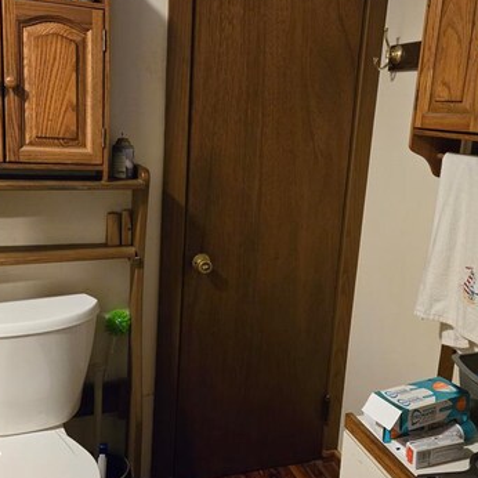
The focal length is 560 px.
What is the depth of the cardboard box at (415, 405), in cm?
112.4
